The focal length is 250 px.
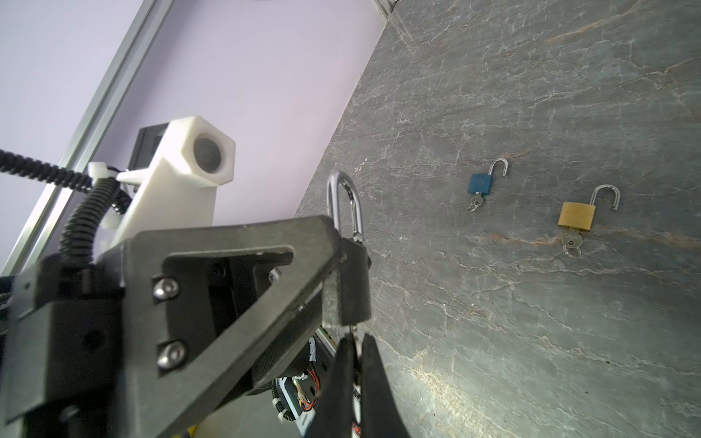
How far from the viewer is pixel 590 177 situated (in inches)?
10.10

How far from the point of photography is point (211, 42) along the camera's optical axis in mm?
478

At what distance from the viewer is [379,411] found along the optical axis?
0.061 m

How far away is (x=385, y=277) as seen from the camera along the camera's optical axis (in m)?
0.383

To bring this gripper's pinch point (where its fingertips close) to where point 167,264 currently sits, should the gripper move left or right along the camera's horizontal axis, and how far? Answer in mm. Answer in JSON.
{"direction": "left", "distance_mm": 68}

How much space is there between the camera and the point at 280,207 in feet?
2.081

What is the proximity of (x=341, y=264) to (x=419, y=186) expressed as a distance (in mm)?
334

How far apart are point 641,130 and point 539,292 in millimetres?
180

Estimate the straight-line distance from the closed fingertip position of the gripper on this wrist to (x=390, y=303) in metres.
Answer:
0.285

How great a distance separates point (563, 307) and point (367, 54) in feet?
2.234

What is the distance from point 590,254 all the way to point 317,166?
0.562 m

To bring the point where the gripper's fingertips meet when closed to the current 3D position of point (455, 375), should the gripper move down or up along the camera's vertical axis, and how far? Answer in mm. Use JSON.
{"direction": "down", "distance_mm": 123}

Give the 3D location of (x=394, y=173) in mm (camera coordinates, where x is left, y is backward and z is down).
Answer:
(-73, -443, -64)

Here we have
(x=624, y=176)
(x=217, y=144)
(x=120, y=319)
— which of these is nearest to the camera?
(x=120, y=319)

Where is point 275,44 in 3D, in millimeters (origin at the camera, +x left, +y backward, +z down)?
(175, -545, -346)

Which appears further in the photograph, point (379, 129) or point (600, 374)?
point (379, 129)

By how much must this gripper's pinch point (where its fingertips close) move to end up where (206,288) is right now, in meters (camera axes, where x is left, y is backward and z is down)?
(0.059, -0.004, -0.021)

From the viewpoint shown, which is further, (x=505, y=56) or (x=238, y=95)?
(x=238, y=95)

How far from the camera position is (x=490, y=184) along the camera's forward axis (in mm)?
317

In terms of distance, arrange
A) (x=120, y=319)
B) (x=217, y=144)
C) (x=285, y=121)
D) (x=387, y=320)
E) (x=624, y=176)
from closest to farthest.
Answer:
1. (x=120, y=319)
2. (x=217, y=144)
3. (x=624, y=176)
4. (x=387, y=320)
5. (x=285, y=121)

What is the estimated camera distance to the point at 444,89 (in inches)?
16.92

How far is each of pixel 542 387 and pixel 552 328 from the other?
5.1 centimetres

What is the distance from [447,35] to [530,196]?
35.4cm

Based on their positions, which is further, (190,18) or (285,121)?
(285,121)

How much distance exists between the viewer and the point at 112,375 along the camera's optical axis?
3.09 inches

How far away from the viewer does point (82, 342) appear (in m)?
0.077

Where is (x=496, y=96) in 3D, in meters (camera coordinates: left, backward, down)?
(-0.207, -0.360, -0.157)
